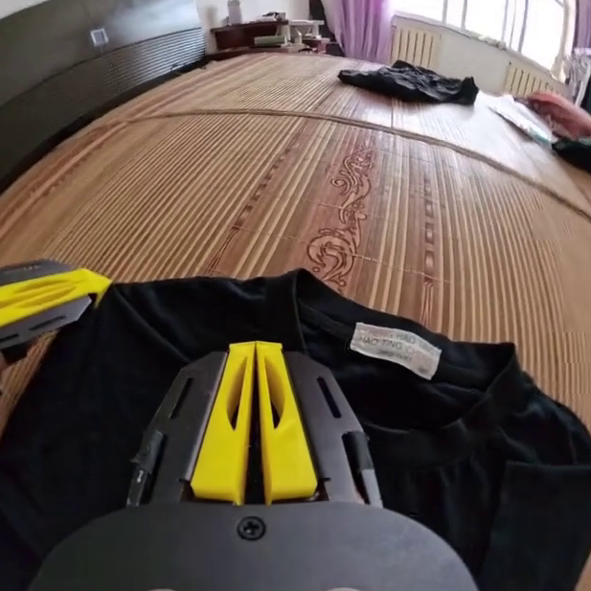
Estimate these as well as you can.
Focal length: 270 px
<question>I want to know how far point (215,259) is from the camera. Measure in mm.</question>
<answer>Close to 425 millimeters.</answer>
<question>Measure point (215,259) to point (297,107), straight line. Measure in mm.</question>
<answer>Approximately 673 millimeters.</answer>
<question>Depth to point (299,138), please. Measure in mm.</question>
<answer>The camera is 636 millimeters from point (299,138).</answer>
<question>What's the depth to point (208,115), in mm?</question>
<answer>Looks like 776 millimeters.</answer>
